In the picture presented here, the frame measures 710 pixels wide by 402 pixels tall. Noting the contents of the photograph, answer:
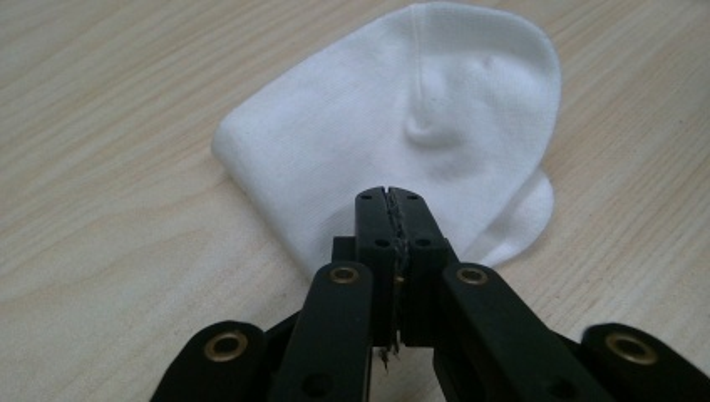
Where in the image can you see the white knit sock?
[402, 118]

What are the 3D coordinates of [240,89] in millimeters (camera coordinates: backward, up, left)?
(-147, 45, 46)

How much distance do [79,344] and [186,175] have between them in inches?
2.36

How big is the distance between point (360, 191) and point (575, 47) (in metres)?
0.129

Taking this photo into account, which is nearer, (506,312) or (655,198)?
(506,312)

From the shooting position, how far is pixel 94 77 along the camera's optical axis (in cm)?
14.9

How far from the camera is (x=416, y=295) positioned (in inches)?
2.92

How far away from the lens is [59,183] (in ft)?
0.419

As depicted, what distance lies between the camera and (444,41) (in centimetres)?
9.6

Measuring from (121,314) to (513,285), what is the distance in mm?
119

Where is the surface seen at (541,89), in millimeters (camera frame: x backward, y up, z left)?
(-91, 28, -47)

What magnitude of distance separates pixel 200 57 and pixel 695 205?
0.196 meters

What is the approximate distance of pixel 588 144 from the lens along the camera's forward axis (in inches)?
5.31

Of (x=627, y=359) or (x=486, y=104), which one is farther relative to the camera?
(x=486, y=104)

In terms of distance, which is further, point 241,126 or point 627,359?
point 241,126

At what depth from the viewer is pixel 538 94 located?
3.57 inches

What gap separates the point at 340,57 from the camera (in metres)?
0.101

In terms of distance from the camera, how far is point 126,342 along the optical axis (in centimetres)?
10.5
